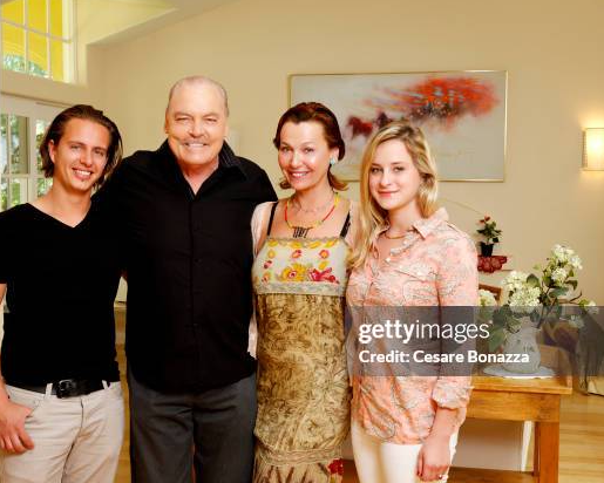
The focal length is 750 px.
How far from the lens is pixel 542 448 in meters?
2.92

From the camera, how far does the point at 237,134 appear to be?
6.67 metres

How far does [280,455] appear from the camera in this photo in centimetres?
202

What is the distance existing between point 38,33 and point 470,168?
371 cm

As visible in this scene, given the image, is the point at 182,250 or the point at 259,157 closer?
the point at 182,250

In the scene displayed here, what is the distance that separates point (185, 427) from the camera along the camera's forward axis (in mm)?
2089

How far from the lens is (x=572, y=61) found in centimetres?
633

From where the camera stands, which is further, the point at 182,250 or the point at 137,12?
the point at 137,12

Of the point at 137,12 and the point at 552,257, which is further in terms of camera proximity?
the point at 137,12

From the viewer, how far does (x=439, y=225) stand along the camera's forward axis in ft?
6.31

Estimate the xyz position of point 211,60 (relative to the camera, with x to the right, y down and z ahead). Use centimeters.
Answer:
(-82, -164, 682)

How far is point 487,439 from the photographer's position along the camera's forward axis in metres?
3.35

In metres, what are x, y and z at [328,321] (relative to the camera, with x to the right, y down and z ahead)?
(0.07, 0.21, 2.01)

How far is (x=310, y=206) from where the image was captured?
2121 mm

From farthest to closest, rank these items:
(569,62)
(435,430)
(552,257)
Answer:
(569,62) → (552,257) → (435,430)

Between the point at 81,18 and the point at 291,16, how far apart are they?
6.00 feet

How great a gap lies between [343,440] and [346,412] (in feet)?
0.27

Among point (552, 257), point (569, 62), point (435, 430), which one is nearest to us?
point (435, 430)

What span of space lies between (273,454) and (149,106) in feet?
17.4

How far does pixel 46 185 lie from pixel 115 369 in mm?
4448

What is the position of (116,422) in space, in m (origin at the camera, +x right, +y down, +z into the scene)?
(-0.48, 0.47, 1.94)

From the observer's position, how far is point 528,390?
2.88 m

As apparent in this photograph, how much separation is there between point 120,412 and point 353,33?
524cm
